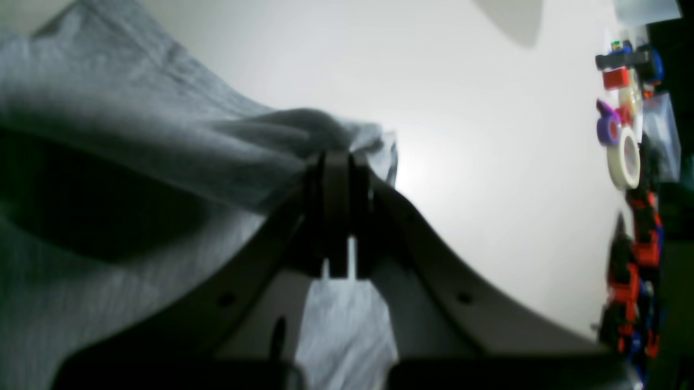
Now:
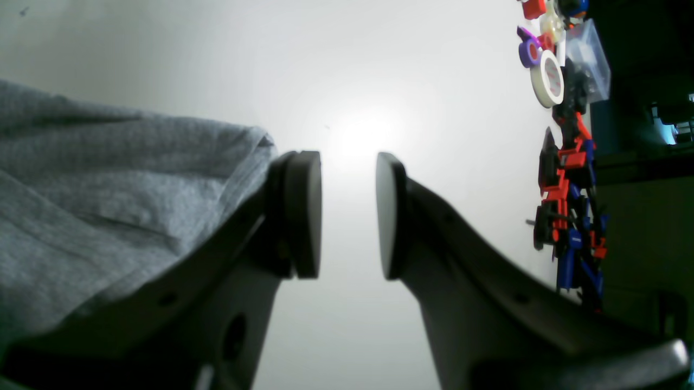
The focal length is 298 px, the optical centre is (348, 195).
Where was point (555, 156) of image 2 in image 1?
[628, 249]
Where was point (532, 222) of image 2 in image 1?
[597, 326]
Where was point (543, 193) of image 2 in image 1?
[609, 288]
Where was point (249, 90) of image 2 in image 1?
hidden
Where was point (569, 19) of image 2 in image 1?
[643, 86]
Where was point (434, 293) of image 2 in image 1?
on the gripper
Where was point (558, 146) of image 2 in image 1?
[630, 235]
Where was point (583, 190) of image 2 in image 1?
[648, 284]
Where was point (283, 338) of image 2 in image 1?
out of view
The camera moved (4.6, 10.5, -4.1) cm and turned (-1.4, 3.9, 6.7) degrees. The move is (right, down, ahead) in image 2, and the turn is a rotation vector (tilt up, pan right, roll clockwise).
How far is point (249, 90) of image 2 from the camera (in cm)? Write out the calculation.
Same point in image 1: hidden, so can't triangulate
Depth: about 24.6 cm
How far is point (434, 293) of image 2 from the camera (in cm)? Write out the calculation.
Same point in image 1: it moves with the camera, so can't triangulate
Depth: about 7.8 cm
